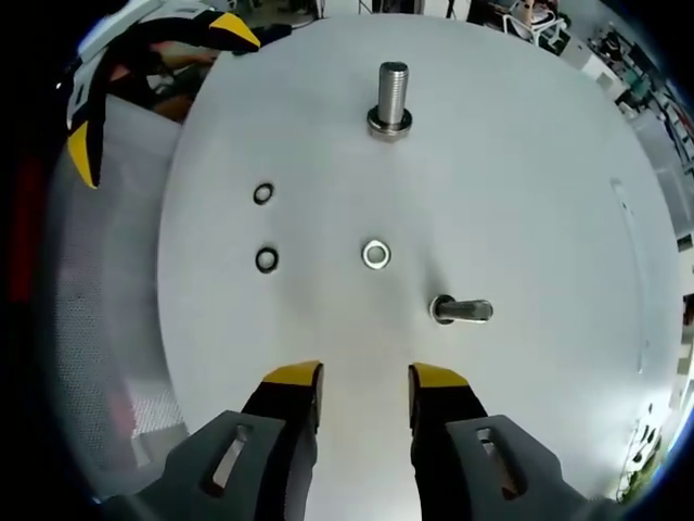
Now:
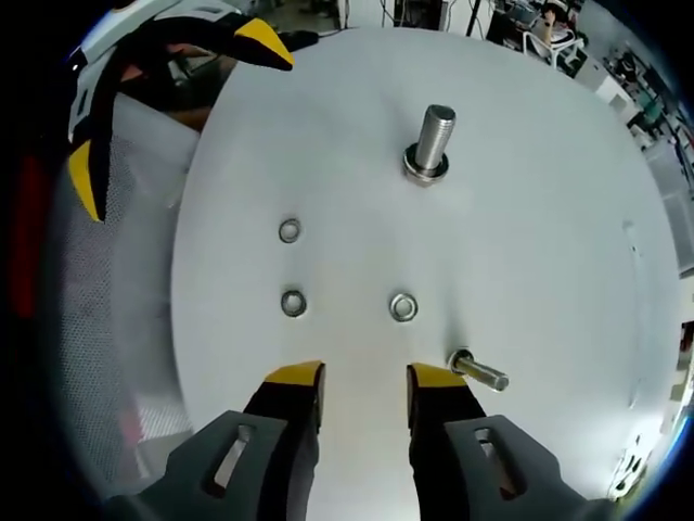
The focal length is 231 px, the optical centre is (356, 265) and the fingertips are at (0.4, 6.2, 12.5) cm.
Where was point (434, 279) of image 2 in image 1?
[405, 226]
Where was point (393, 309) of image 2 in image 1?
[365, 256]
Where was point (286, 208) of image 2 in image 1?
[261, 176]
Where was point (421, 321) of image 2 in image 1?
[395, 268]
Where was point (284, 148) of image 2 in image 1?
[259, 124]
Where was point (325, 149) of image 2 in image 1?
[296, 120]
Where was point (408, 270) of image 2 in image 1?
[378, 219]
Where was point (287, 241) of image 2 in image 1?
[261, 202]
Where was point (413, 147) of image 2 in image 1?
[377, 106]
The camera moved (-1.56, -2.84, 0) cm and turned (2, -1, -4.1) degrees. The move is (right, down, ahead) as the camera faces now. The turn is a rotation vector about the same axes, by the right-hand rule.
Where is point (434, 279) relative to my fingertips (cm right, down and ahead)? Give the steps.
Match in image 1: (405, 226)
Lens distortion: small
Without the rotation = (405, 226) rotated by (-2, 1, 4.1) degrees = (411, 238)
Shift in y = 238 - 279 = -41 px
Pixels from centre = 238 - 265 = -27 px
Depth = (focal length * move down - pixels from centre * move ahead) / shift = (231 * (-2.84) - (-27) * 0) / (-41) = (-656.04 - 0) / (-41) = -656.04 / (-41) = 16.0 cm
Right of the camera ~ 5.6 cm
Down from the camera ~ 1.0 cm
From the fingertips = (right, down, depth) - fingertips = (5.6, 1.0, 16.0) - (0.4, 6.2, 12.5) = (5.2, -5.2, 3.5) cm
If I closed now, would that point be between the fingertips? no
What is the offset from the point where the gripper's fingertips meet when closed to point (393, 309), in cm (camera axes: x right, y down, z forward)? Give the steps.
Match in image 1: (365, 256)
Lens distortion: small
Without the rotation = (365, 256) rotated by (-2, 1, 4.1) degrees = (369, 265)
Shift in y = 265 - 309 = -44 px
Pixels from centre = 265 - 265 = 0 px
Depth = (focal length * move down - pixels from centre * move ahead) / shift = (231 * (-2.84) - 0 * 0) / (-44) = (-656.04 - 0) / (-44) = -656.04 / (-44) = 14.9 cm
Right of the camera = (x - centre x) * depth / focal length = (393 - 356) * 14.9 / 231 = 2.4 cm
Down from the camera = (y - centre y) * depth / focal length = (309 - 265) * 14.9 / 231 = 2.8 cm
From the fingertips = (right, down, depth) - fingertips = (2.4, 2.8, 14.9) - (0.4, 6.2, 12.5) = (2.0, -3.4, 2.4) cm
If I closed now, would that point be between the fingertips? no
